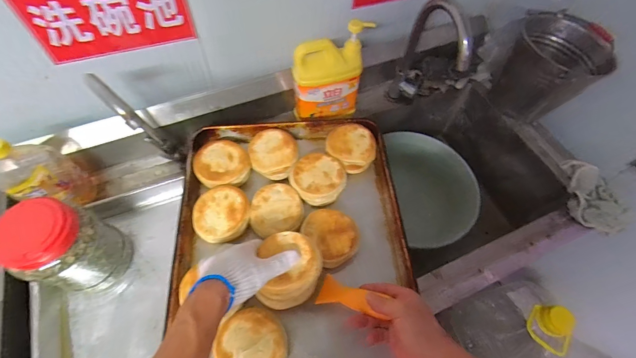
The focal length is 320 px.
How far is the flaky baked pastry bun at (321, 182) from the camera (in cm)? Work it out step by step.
Opposite edges: (288, 179), (347, 179)
True size ~ 11.6 cm
Apparent size = 347 - 288 = 59 px
Depth = focal length * true size / apparent size = 320 * 11.6 / 59 = 62.9 cm
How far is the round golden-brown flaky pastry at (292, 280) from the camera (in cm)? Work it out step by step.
Opposite edges: (287, 231), (287, 309)
True size ~ 12.3 cm
Apparent size = 309 - 231 = 78 px
Depth = focal length * true size / apparent size = 320 * 12.3 / 78 = 50.5 cm
